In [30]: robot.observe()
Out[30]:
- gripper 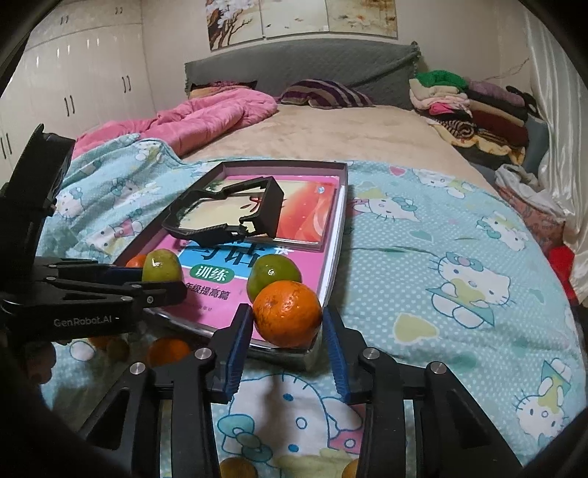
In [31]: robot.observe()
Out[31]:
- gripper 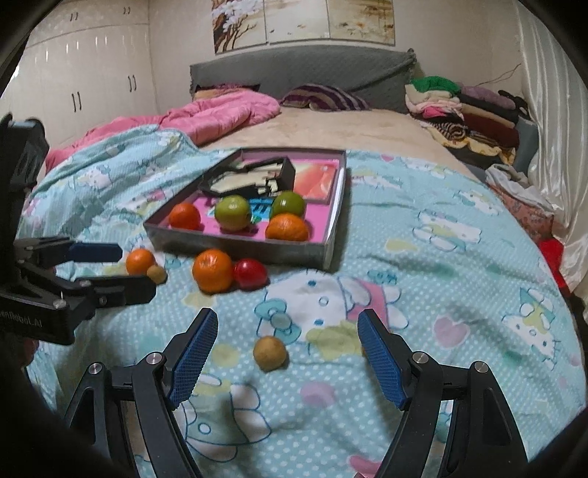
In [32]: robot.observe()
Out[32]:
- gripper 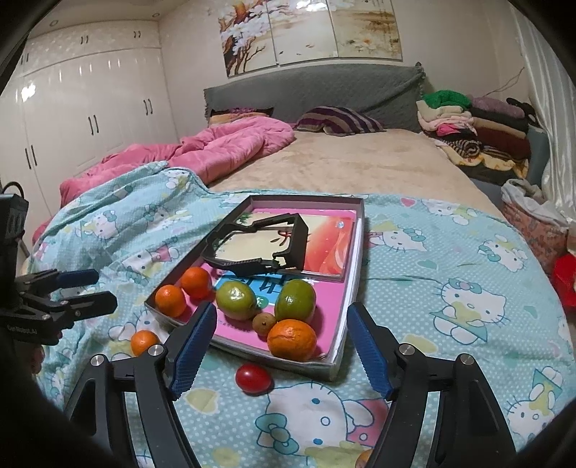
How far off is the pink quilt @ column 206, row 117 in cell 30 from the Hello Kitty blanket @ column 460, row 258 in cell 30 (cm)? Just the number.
86.1
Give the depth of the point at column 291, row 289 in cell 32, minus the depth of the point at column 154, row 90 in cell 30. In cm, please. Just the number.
-169.2
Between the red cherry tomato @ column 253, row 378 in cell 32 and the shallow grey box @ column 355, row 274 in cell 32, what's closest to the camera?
red cherry tomato
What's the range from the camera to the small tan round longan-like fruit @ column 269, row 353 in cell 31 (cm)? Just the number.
14.0
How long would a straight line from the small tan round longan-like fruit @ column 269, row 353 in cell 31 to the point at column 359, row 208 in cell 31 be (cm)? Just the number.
21.8
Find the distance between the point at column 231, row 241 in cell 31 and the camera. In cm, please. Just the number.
20.6
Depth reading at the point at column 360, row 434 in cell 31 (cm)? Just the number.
9.0
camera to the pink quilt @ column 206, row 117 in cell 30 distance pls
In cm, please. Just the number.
69.4
